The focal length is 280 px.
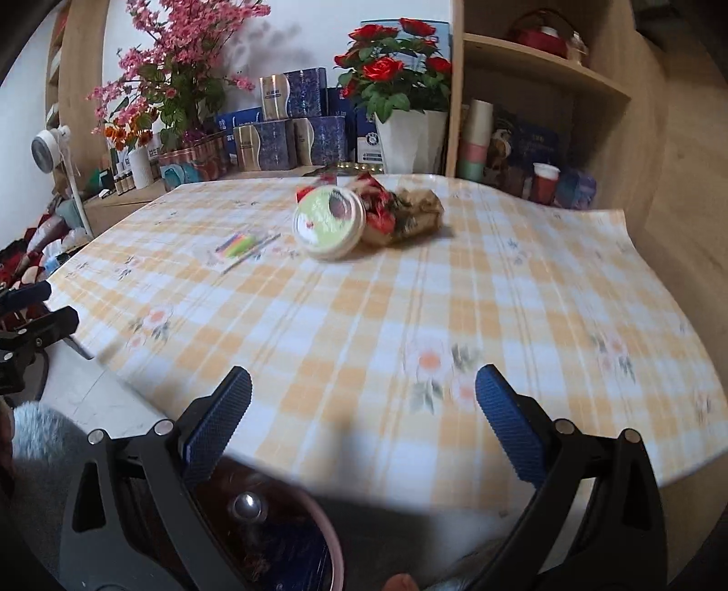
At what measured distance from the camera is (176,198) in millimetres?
566

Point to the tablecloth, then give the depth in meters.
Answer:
[455, 296], 0.265 meters

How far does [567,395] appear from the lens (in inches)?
6.57

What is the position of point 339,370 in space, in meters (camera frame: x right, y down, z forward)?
(-0.018, 0.057, 0.197)

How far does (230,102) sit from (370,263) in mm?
1120

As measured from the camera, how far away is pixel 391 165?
1.988 ft

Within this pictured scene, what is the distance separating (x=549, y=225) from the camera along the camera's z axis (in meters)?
0.432

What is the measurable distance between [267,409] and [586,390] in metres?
0.249

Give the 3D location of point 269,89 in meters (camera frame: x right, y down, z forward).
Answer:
(-0.298, -0.633, 0.674)

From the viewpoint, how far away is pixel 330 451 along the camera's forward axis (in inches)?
5.83

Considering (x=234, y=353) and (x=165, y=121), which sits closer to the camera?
(x=234, y=353)

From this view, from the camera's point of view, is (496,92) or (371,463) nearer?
(371,463)

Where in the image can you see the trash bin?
[296, 541]

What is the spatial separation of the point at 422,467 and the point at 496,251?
28.9 cm

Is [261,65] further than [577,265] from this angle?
Yes

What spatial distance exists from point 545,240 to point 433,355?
314mm

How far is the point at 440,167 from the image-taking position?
2.002 feet

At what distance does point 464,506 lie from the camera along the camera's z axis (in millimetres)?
116

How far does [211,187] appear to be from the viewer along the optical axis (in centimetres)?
59.5
